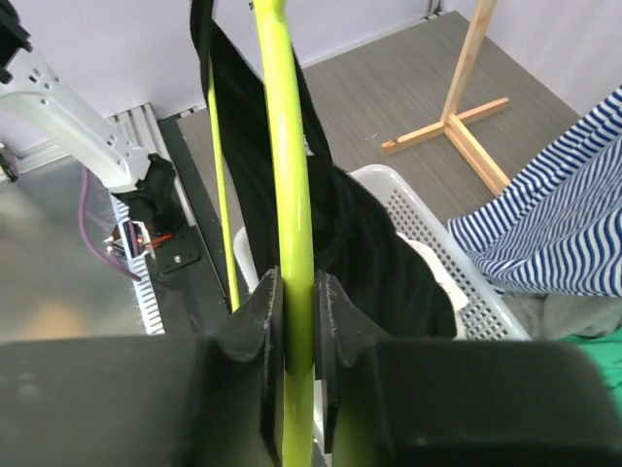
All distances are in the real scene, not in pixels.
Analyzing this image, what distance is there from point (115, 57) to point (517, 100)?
78.2 cm

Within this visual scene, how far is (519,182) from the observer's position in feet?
1.752

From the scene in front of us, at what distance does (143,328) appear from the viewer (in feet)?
1.913

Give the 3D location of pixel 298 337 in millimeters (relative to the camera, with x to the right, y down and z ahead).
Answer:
(-4, 33, 120)

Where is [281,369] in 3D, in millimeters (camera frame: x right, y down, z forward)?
(-8, 36, 102)

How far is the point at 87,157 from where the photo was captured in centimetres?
48.1

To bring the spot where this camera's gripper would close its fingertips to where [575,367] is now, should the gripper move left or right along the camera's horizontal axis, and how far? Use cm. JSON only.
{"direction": "right", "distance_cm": 2.6}

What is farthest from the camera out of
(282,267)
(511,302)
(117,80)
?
(117,80)

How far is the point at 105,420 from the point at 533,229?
1.588 ft

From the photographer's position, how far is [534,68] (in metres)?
0.769

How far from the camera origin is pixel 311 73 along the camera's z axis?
0.826 metres

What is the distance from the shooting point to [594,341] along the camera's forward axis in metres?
0.453

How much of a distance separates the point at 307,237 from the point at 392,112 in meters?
0.691

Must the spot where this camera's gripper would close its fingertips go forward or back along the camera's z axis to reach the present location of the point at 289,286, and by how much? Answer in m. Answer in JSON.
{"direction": "back", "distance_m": 0.024}

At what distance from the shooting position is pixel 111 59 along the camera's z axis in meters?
0.707

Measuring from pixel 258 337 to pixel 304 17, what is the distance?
0.875 m

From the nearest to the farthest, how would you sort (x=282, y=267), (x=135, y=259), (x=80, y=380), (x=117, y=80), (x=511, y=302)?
(x=80, y=380)
(x=282, y=267)
(x=511, y=302)
(x=135, y=259)
(x=117, y=80)

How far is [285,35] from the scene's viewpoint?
0.458ft

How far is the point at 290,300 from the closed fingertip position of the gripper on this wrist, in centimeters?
2.6

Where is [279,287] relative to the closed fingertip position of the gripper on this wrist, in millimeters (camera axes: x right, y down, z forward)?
(-7, -1, -32)

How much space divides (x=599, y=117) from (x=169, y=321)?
63.0cm

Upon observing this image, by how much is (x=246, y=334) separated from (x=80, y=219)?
28.11 inches

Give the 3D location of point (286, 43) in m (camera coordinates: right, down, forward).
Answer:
(-0.010, -0.070, 0.139)

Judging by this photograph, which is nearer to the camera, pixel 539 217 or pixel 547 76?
pixel 539 217

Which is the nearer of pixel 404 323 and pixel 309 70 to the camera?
pixel 404 323

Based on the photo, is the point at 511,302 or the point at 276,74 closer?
the point at 276,74

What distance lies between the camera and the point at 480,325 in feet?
1.620
